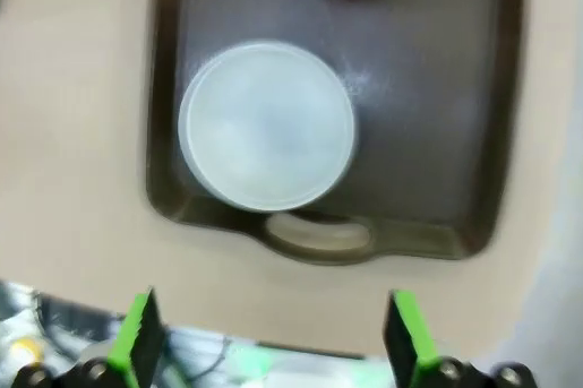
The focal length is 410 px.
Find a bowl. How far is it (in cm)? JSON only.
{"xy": [267, 126], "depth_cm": 31.7}
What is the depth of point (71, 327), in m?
0.576
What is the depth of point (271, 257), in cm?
35.6
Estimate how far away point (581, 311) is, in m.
1.243
